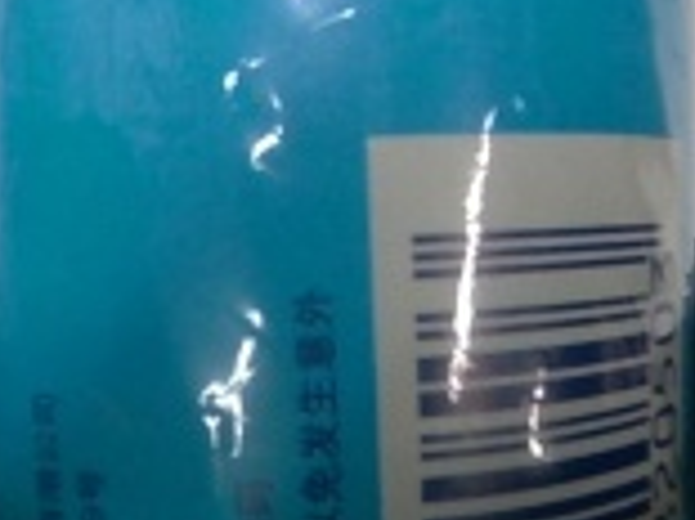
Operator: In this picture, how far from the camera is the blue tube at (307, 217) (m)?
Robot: 0.06
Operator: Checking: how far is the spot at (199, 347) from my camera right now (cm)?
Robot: 6
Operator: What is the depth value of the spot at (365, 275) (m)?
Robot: 0.06
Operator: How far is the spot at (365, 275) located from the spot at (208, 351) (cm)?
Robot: 1
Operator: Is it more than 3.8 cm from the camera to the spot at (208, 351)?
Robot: yes
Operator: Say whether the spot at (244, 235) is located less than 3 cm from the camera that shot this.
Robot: no
